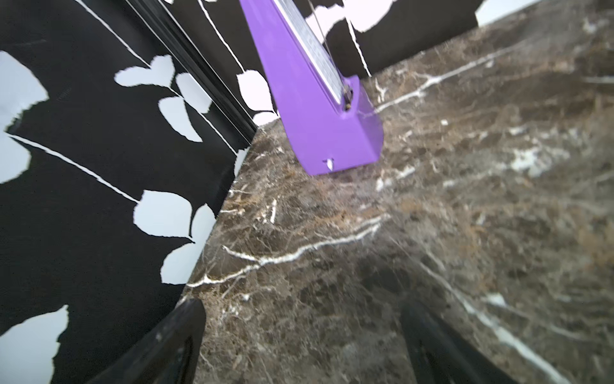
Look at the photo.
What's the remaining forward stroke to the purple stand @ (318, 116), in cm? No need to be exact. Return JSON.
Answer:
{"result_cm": 19}
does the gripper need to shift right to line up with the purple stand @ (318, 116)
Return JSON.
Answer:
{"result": true}
